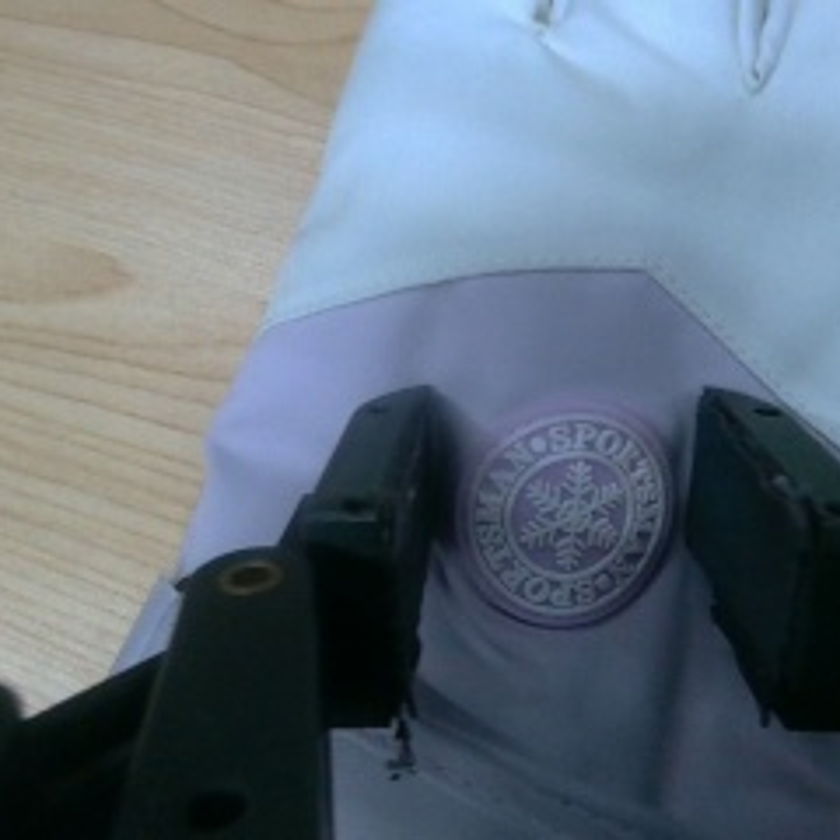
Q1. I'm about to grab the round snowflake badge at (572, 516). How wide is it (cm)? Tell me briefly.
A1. The real width of the round snowflake badge at (572, 516) is roughly 2.5 centimetres.

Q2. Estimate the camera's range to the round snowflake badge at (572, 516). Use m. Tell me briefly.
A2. The round snowflake badge at (572, 516) lies at roughly 0.096 metres from the camera.

